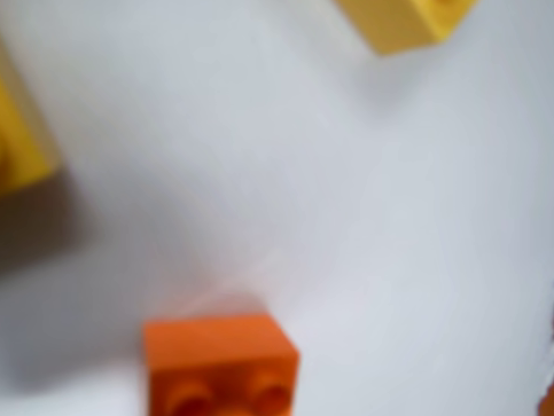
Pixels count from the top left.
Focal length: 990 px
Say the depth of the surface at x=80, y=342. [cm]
about 13.9 centimeters
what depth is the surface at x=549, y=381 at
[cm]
about 21.3 centimeters
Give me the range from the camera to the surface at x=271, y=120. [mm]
about 143 millimeters
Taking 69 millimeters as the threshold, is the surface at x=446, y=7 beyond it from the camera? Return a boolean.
true
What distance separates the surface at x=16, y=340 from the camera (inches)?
about 5.3 inches
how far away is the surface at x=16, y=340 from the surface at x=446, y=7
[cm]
about 7.2 centimeters
